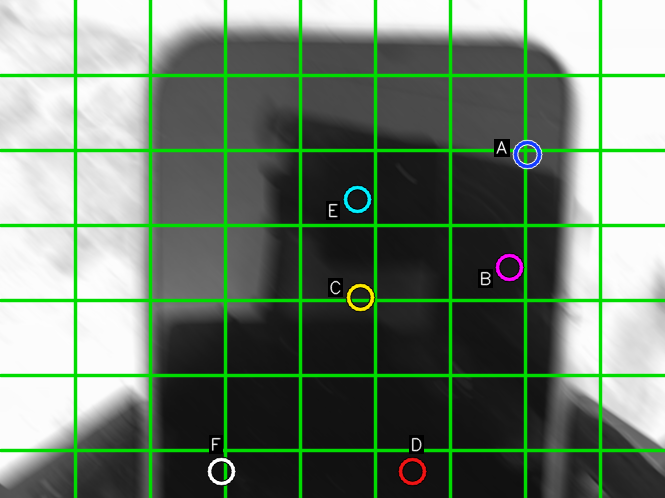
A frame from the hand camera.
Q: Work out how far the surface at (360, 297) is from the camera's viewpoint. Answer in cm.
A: 8.5 centimetres
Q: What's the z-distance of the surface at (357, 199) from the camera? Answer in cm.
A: 8.5 centimetres
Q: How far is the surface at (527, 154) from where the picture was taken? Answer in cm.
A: 8.4 centimetres
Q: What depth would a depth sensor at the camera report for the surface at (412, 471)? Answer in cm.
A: 8.7 centimetres
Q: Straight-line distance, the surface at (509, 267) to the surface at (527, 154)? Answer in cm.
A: 1.9 centimetres
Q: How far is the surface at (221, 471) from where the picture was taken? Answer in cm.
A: 8.8 centimetres
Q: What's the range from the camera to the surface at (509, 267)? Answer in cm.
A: 8.5 centimetres
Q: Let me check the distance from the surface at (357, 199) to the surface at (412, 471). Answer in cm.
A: 4.8 centimetres
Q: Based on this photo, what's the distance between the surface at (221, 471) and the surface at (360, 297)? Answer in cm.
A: 3.9 centimetres
